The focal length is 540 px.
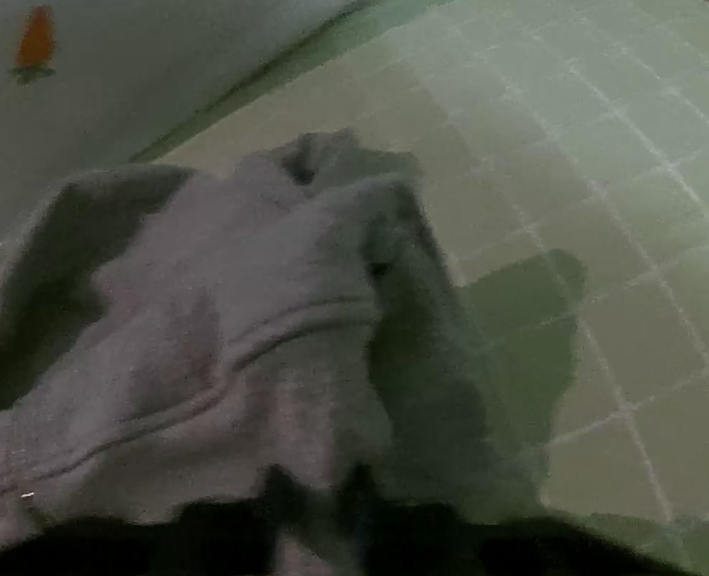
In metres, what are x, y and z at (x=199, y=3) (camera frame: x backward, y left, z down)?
(-0.336, 0.107, -0.210)

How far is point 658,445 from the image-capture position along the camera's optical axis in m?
0.152

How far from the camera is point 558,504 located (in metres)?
0.156

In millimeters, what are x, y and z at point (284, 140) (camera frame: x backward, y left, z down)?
(-344, 45, -99)

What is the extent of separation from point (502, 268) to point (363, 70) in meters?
0.207

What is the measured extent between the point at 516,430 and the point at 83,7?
0.360 meters

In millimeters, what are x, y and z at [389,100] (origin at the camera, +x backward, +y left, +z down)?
(-320, -23, -118)

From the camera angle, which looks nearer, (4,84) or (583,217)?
(583,217)

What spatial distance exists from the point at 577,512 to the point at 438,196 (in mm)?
160

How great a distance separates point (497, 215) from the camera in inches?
9.24

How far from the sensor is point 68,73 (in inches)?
13.03

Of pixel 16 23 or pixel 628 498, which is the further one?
pixel 16 23

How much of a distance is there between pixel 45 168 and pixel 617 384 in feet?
1.469

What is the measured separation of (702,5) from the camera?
0.850ft

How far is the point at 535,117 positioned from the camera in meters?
0.260

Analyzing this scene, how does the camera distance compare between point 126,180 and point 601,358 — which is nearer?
point 601,358

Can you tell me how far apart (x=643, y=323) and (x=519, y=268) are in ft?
0.189

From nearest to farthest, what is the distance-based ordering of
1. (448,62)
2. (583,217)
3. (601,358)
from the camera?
1. (601,358)
2. (583,217)
3. (448,62)

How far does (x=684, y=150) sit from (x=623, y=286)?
0.277 ft

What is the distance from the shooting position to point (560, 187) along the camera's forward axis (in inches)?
9.00

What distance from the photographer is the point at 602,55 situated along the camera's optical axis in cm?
26.8

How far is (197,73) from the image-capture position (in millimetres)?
387

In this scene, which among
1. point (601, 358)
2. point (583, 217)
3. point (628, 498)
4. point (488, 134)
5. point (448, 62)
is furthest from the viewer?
point (448, 62)
